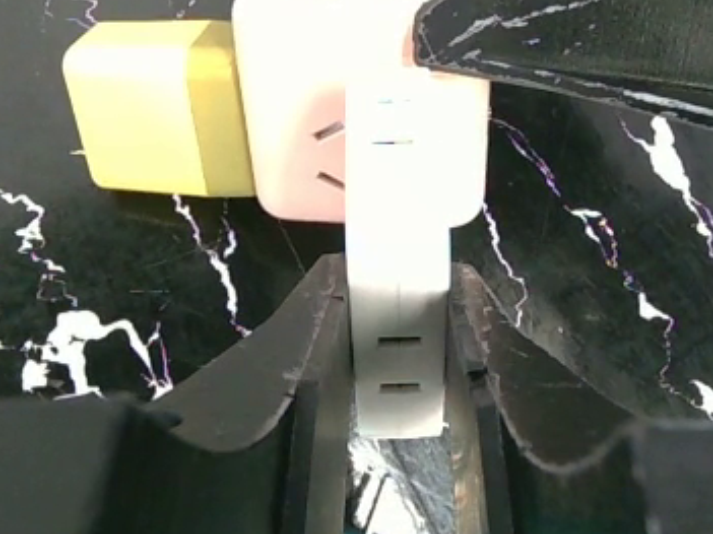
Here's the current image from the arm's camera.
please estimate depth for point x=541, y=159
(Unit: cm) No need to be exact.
approx. 25 cm
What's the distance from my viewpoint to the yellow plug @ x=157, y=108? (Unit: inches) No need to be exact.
approx. 7 in
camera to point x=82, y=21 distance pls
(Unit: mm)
approx. 234 mm
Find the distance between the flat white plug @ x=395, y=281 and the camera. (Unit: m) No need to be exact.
approx. 0.13 m
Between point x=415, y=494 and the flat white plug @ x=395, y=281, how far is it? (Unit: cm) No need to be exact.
approx. 11 cm
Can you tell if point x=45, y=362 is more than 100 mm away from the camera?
yes
